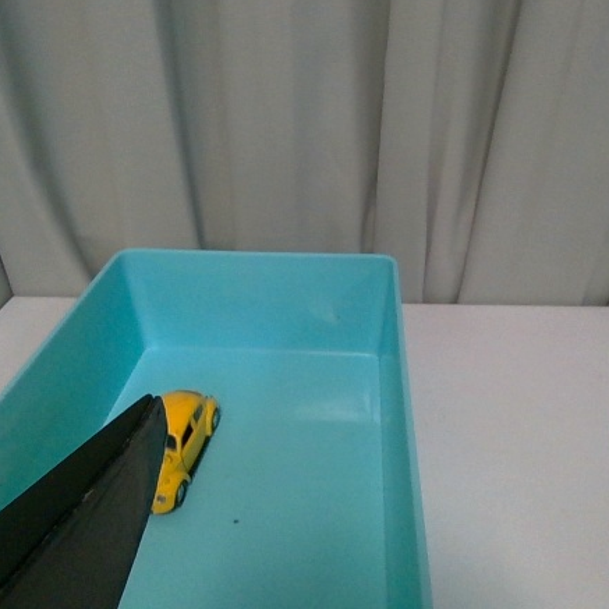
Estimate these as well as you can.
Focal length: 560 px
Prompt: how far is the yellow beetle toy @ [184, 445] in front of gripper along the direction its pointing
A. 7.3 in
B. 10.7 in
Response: A

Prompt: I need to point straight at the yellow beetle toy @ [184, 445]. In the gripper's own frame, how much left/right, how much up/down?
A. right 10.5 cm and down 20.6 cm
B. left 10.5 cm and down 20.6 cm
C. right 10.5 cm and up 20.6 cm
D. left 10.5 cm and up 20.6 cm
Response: B

